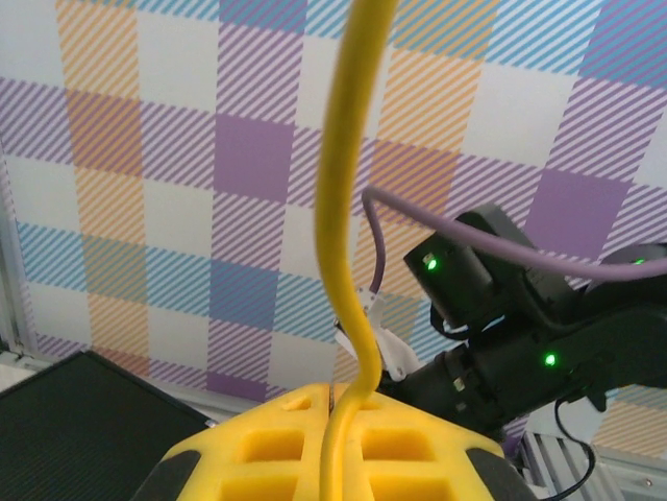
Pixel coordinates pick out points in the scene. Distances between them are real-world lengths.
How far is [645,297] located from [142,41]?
18.91 inches

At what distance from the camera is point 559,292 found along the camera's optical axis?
23.1 centimetres

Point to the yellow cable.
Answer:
[349, 209]

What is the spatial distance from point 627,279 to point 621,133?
0.281m

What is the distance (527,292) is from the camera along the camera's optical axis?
227 mm

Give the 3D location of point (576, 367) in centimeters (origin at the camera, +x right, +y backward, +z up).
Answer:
(12.9, -21.1, -6.0)

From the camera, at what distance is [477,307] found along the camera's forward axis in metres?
0.244

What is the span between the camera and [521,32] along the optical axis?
375 mm

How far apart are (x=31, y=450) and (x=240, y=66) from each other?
40.3 centimetres

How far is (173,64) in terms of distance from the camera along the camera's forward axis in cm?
42.9

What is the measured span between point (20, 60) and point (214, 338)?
15.49 inches

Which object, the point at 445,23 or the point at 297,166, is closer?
the point at 445,23

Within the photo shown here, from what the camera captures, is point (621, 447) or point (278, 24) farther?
point (621, 447)

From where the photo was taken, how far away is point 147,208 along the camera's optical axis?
0.497m

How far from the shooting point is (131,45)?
42.7 cm

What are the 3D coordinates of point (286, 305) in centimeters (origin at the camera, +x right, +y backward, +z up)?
(-5.3, -52.2, -6.8)

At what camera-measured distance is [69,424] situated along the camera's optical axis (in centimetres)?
37.5

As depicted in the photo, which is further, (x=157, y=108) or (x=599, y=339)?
(x=157, y=108)
